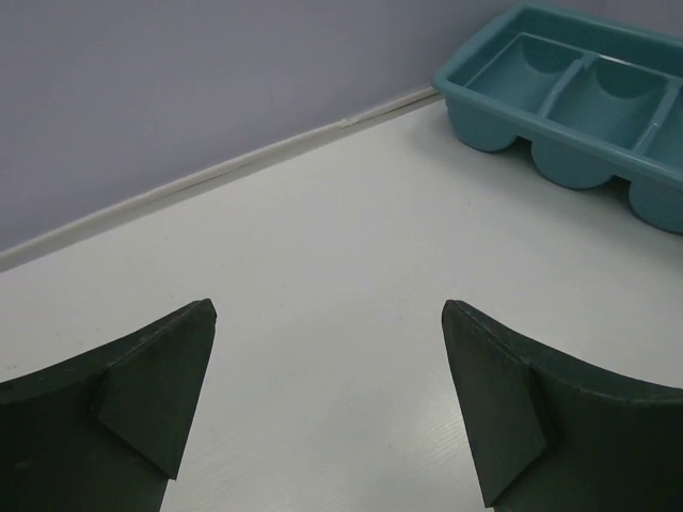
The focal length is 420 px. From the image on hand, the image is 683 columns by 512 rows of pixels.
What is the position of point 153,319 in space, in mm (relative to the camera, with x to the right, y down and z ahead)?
(-200, 60, 435)

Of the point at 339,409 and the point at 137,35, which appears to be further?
the point at 137,35

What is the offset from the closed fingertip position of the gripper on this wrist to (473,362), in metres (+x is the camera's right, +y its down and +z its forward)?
(0.042, 0.012, -0.031)

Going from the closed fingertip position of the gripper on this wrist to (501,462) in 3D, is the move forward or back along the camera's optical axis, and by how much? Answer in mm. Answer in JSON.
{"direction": "back", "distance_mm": 51}

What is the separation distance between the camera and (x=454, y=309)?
139 mm

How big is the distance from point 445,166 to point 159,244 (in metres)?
0.38

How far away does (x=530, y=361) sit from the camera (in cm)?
8.8

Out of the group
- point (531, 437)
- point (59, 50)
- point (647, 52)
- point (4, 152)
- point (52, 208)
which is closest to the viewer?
point (531, 437)

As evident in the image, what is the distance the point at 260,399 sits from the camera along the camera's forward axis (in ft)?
1.26

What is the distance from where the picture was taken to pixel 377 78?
0.62 m

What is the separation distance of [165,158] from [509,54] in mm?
542

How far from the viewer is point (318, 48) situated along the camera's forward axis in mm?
535

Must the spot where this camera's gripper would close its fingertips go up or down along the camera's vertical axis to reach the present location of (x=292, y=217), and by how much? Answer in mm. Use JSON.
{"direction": "up", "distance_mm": 72}

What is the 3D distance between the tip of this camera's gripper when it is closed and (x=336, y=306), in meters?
0.29

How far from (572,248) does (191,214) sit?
1.508 ft

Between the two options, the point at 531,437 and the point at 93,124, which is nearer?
the point at 531,437

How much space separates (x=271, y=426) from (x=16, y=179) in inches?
15.32

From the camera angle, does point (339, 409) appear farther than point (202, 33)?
No

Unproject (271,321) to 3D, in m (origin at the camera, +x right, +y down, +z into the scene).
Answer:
(-0.075, 0.061, 0.431)

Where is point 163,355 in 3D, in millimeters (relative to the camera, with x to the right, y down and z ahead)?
(-48, 25, 109)

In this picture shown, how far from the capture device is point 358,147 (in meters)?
0.59

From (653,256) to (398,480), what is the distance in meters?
0.38

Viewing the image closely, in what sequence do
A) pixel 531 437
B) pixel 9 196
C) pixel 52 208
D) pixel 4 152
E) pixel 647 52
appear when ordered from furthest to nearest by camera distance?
pixel 647 52, pixel 52 208, pixel 9 196, pixel 4 152, pixel 531 437

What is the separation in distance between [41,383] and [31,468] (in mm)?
17

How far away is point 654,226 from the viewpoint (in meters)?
0.50

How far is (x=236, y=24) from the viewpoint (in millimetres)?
459

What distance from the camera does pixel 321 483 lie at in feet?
1.12
